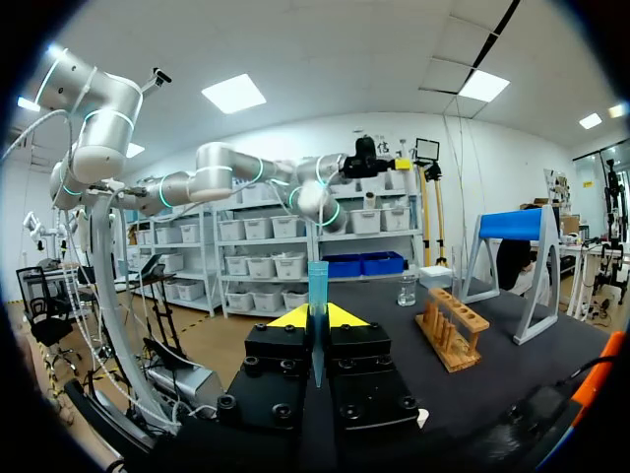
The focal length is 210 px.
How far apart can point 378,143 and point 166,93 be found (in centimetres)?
277.1

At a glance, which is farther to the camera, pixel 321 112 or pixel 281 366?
pixel 321 112

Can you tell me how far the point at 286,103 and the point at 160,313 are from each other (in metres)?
2.69

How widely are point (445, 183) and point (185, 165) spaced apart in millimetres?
4181

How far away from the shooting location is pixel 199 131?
2597 millimetres

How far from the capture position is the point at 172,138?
2547mm

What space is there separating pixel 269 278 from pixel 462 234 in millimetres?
2531

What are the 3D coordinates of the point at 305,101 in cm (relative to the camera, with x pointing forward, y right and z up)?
(227.0, -16.9, 162.9)

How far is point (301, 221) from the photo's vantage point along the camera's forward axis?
7.514ft

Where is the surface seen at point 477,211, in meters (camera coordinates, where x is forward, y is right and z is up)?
(2.317, 2.261, 0.262)

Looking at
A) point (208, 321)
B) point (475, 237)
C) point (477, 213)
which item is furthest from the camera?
point (477, 213)

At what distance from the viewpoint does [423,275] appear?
0.75m

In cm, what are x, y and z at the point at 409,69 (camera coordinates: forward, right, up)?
(155.6, 96.5, 170.0)

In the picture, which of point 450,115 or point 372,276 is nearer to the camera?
point 372,276

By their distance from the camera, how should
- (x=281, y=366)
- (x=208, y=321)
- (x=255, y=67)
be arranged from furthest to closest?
(x=208, y=321) → (x=255, y=67) → (x=281, y=366)

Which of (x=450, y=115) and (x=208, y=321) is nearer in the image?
(x=208, y=321)

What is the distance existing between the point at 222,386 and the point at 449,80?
11.828ft

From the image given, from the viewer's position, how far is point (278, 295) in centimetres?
226.2

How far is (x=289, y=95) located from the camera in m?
2.11

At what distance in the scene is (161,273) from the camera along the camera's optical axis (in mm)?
1262

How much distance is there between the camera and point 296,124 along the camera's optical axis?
271.9 cm

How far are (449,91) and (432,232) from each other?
6.167 feet

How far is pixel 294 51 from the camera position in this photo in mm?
1381
